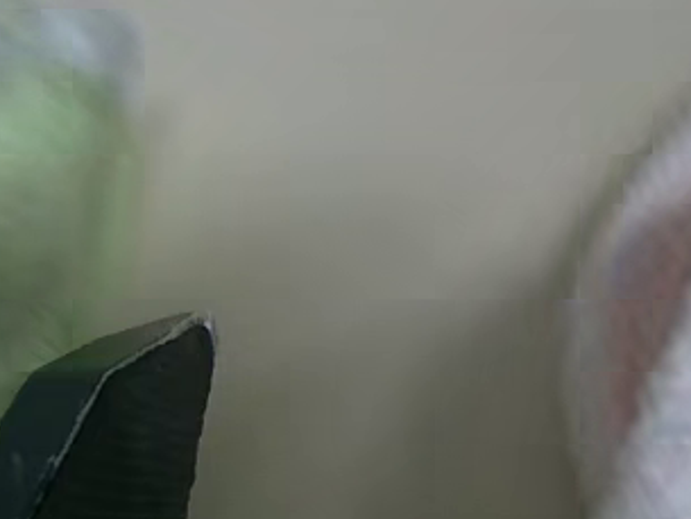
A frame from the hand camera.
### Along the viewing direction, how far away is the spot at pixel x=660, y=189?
11.6 centimeters

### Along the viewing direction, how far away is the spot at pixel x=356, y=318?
12.8 centimeters

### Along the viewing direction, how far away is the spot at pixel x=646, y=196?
11.7 centimeters

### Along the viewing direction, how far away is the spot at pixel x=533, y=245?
12.4 centimeters

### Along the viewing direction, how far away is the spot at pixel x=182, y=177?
15.0 centimeters

